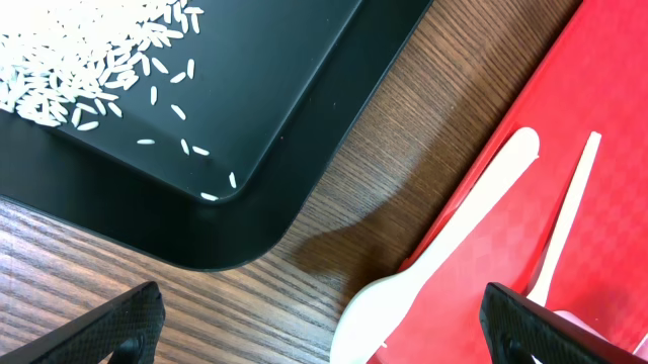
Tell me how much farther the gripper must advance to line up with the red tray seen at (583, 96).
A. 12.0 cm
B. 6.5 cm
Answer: A
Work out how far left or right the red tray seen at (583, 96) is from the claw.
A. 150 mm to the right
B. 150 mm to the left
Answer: A
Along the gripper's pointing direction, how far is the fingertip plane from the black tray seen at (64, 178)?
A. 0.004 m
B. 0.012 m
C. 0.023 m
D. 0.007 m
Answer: C
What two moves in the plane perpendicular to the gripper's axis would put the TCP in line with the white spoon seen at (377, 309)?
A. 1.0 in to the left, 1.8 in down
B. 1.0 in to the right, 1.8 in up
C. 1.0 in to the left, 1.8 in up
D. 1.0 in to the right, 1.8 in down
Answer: D
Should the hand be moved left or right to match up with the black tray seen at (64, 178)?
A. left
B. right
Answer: A
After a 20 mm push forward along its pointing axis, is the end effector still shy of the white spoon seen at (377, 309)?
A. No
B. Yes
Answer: B
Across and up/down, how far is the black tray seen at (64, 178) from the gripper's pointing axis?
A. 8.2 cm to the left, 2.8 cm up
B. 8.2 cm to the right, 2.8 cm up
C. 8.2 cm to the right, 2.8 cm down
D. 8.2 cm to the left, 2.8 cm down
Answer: A
